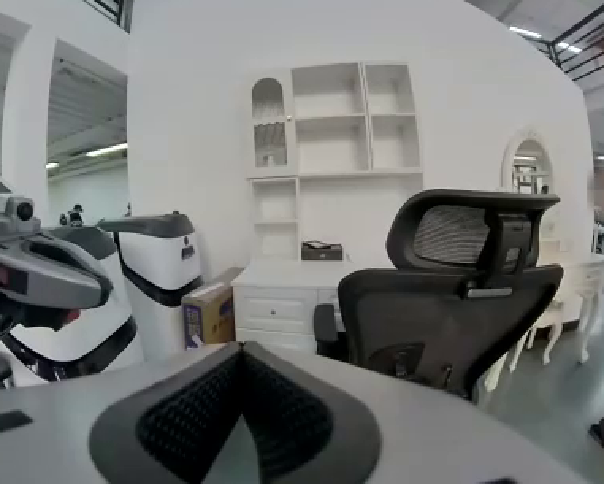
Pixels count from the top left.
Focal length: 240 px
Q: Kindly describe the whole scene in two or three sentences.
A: A black office chair stands before a white desk with drawers, above which white shelves are set against a white wall. To the left are large white and dark machines and a cardboard box, while to the right there is a white dressing table with an ornate mirror. The dark jaws of a gripper occupy the bottom of the view.
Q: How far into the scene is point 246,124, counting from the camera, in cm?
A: 127.0
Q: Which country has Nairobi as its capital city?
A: Kenya
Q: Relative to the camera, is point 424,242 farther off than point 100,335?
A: no
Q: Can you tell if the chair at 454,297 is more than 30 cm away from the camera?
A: yes
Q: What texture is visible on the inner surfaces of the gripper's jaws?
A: The inner surfaces have a repeating pattern of small bumps.
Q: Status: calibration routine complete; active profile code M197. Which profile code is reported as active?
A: M197
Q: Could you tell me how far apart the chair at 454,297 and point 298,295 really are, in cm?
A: 69.6
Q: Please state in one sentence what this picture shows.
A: The picture shows a bright indoor space with a black office chair in front of a white desk and shelving unit, viewed from above a gripper.
